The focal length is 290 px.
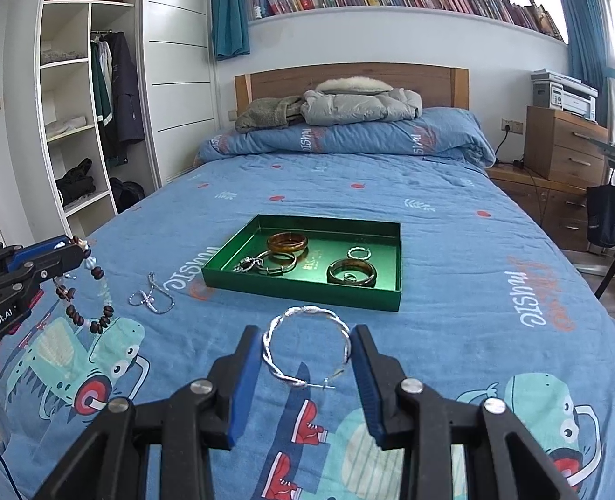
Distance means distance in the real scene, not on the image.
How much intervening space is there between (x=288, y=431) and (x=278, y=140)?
53.73 inches

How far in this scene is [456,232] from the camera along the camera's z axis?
0.56 meters

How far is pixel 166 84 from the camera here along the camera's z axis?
1385 millimetres

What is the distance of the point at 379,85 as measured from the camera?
1.34 meters

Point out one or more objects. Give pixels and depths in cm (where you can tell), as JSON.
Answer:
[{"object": "twisted silver bangle", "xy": [307, 349]}, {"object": "green tray", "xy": [302, 290], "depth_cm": 38.7}, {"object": "open wardrobe", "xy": [78, 106]}, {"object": "printer", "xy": [564, 96]}, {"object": "brown bead bracelet", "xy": [92, 316]}, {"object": "thin silver chain", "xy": [150, 300]}]

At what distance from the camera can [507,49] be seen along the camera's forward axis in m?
1.15

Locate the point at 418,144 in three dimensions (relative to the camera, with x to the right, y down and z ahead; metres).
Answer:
(0.525, -0.501, 1.216)

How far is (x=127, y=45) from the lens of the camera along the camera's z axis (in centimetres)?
107.8

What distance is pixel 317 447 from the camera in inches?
8.44

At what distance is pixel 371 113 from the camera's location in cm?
122.9

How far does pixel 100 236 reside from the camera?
0.71 m

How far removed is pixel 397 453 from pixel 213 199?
0.80 metres

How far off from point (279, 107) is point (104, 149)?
3.196ft

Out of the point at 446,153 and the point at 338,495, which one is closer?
the point at 338,495

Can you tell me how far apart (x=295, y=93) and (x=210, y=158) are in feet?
2.41

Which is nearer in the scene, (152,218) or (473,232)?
(473,232)

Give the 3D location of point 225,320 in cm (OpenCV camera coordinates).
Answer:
(-11.1, 9.5, 36.9)

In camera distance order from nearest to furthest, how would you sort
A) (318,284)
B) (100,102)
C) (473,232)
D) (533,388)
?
(533,388) → (318,284) → (473,232) → (100,102)
